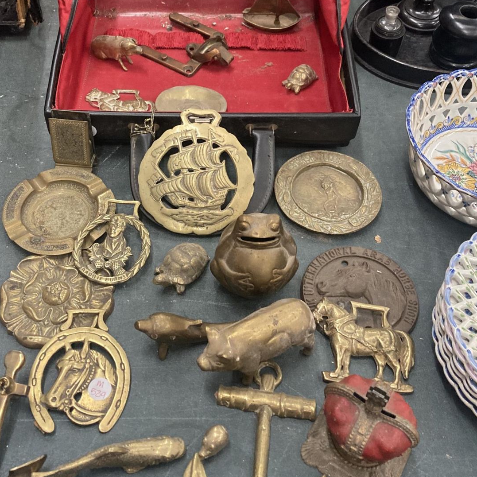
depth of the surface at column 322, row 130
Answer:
approximately 77.0 centimetres
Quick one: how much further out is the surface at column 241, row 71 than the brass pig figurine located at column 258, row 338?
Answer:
approximately 31.5 centimetres
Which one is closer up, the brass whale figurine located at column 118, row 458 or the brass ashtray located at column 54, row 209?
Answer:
the brass whale figurine
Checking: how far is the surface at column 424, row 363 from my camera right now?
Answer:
approximately 65.6 centimetres
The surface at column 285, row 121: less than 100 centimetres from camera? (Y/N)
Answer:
Y
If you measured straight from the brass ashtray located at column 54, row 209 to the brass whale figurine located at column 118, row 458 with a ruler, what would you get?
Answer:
approximately 25.2 centimetres
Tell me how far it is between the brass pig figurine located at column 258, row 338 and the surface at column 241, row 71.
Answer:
approximately 39.1 centimetres
